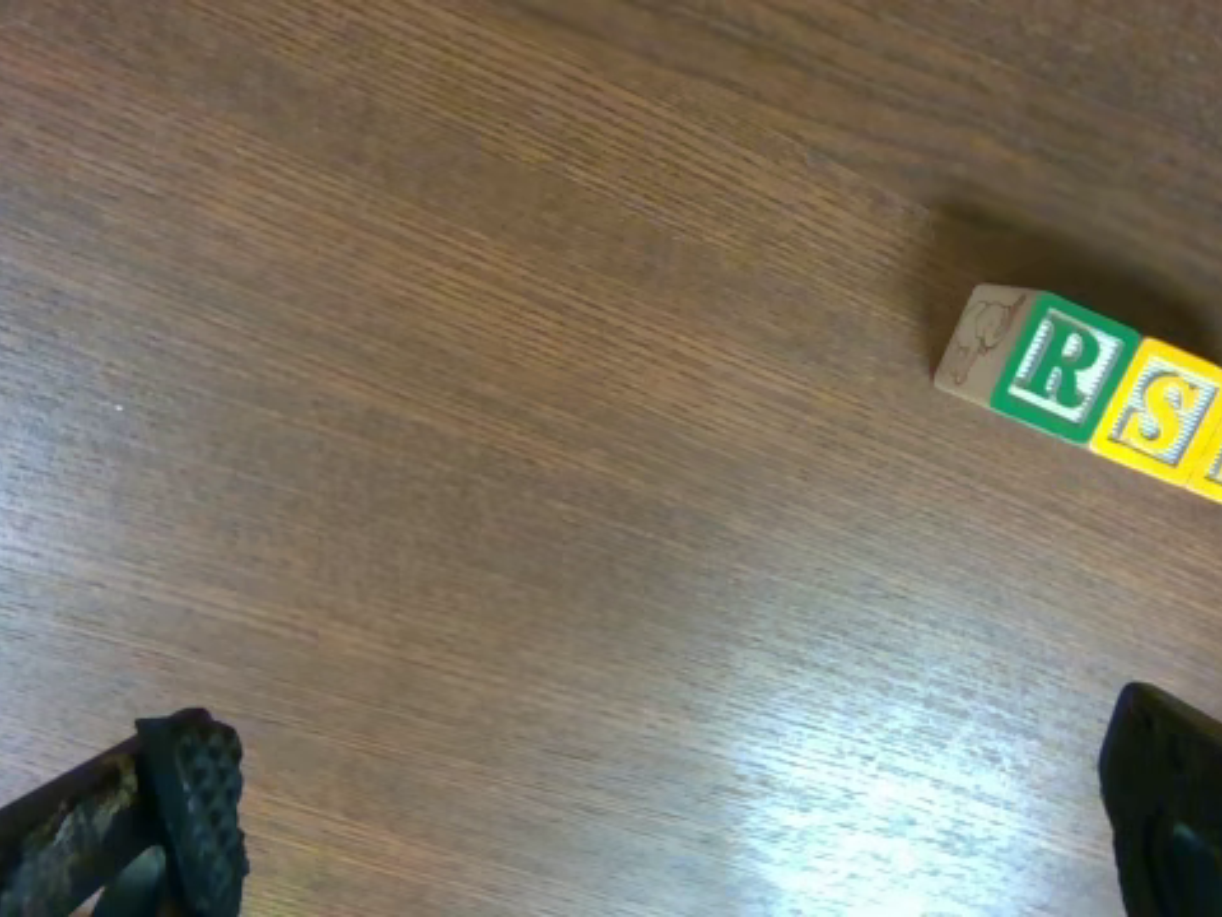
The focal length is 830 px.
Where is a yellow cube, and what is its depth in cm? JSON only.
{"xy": [1172, 396], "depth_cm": 20.4}
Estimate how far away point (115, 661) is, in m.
0.224
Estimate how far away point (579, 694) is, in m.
0.242
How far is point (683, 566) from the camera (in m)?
0.235
